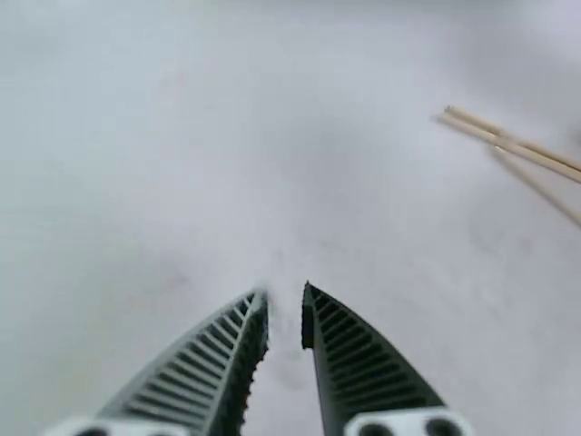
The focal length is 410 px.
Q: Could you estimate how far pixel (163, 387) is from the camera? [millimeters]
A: 88 mm
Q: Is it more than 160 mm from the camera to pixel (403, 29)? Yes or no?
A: yes
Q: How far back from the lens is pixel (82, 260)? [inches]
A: 12.1 in
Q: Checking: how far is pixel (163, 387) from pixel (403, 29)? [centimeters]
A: 36.5 cm
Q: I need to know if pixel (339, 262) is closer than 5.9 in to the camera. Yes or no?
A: no
